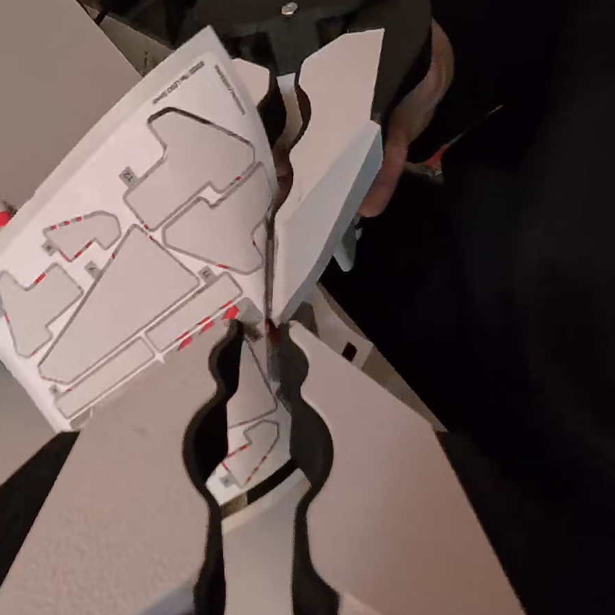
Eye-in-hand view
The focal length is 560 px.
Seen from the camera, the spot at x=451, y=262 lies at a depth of 30.0 centimeters.
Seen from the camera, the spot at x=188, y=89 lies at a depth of 14.0 centimeters.
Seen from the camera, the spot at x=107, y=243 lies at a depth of 14.2 centimeters.
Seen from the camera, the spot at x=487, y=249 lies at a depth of 28.6 centimeters.
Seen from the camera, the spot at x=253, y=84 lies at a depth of 19.3 centimeters.
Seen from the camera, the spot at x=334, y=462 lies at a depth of 8.9 centimeters.
